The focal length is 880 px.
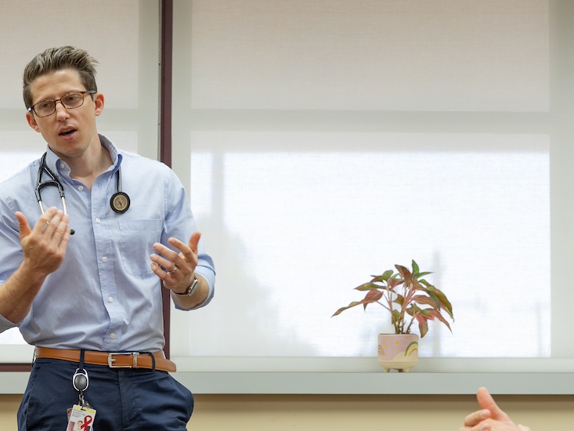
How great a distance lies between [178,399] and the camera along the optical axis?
2.14 meters

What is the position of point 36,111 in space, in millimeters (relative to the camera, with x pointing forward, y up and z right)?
(2219, 257, -618)

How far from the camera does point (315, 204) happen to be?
3233 millimetres

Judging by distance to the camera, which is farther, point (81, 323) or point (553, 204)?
point (553, 204)

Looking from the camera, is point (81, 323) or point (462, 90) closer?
point (81, 323)

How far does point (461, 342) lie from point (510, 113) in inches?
34.1

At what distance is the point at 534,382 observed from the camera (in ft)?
9.96

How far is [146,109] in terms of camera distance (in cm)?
326

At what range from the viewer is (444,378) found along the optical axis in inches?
119

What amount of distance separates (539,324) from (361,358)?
66 centimetres

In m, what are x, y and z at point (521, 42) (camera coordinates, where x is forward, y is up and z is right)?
(3.27, 0.65, 0.88)

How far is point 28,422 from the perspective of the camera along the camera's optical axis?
2056 millimetres

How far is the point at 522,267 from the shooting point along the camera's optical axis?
3.21 metres

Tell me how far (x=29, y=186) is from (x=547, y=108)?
6.36ft

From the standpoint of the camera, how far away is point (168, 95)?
3225 mm

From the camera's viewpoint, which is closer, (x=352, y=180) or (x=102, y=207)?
(x=102, y=207)

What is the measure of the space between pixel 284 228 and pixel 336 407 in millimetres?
665

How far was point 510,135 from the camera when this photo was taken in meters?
3.25

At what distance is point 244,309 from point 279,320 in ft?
0.43

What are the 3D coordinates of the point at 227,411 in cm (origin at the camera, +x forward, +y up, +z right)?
(311, -68, -21)

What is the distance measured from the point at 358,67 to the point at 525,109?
64 cm
